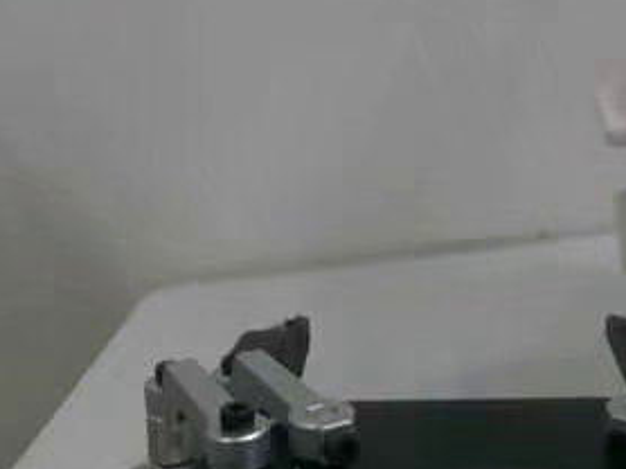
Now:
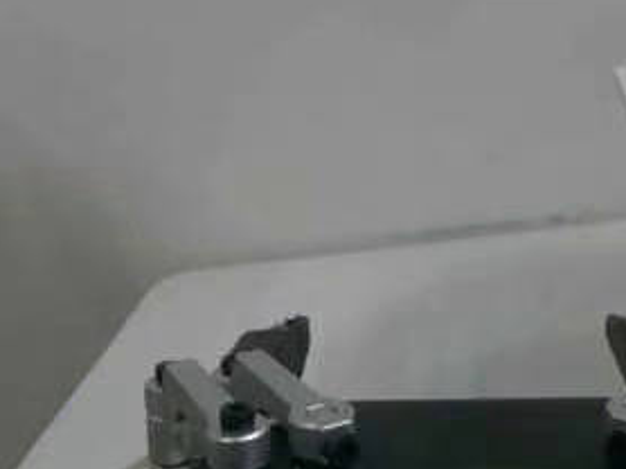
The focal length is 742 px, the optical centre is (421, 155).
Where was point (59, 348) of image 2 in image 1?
[47, 361]
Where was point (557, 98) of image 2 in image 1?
[544, 113]
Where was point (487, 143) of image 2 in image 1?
[475, 157]
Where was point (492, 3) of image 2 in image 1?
[479, 19]
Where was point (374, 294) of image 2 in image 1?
[362, 308]
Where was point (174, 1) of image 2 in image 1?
[164, 15]
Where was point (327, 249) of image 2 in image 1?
[316, 262]
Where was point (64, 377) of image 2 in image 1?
[51, 390]
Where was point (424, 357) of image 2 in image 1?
[410, 371]
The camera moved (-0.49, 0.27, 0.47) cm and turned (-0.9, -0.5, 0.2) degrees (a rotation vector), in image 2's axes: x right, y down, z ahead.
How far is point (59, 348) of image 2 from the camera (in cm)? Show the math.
Same point in image 1: (47, 361)
Lens distortion: small
Without the rotation = (47, 361) rotated by (0.9, 0.5, -0.2) degrees = (57, 349)
Shift in x = 57 - 59 = -2 px, too small to triangulate
Depth ≈ 71.5 cm
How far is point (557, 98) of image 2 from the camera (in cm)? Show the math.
Same point in image 1: (544, 113)
Lens distortion: small
Without the rotation = (544, 113) rotated by (0.9, 0.5, -0.2) degrees = (551, 101)
Shift in x = 551 - 557 = -6 px, too small to triangulate
Depth ≈ 61.9 cm
